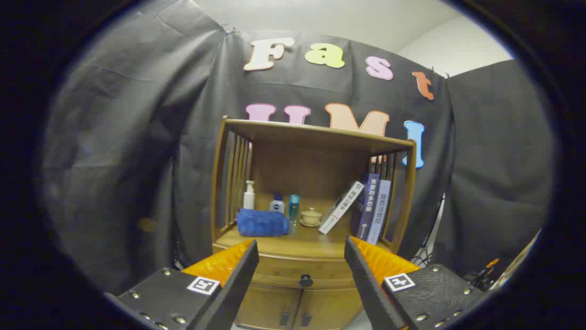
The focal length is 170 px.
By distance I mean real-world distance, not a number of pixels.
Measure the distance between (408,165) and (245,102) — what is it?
0.817 meters

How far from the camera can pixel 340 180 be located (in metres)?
0.770

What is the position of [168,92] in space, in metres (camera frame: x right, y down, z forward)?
(-0.571, -0.390, 0.579)

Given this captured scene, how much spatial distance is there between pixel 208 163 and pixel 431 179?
124.1 cm

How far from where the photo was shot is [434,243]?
799mm

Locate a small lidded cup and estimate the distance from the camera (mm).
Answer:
[310,217], 655 mm

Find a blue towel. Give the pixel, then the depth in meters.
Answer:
[262,223], 0.517 meters

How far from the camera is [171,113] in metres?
0.640

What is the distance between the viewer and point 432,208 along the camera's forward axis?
0.829m

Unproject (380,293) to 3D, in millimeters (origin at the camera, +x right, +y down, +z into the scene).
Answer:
(42, 73, 54)

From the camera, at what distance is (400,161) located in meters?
0.841

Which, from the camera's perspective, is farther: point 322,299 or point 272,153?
point 272,153

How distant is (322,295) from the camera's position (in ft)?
1.250

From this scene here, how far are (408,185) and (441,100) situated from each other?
3.795ft

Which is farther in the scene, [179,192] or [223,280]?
[179,192]

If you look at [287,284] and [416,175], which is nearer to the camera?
[287,284]

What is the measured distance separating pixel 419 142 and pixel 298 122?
731mm

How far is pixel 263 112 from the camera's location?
0.848 meters

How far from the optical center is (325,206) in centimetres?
76.3
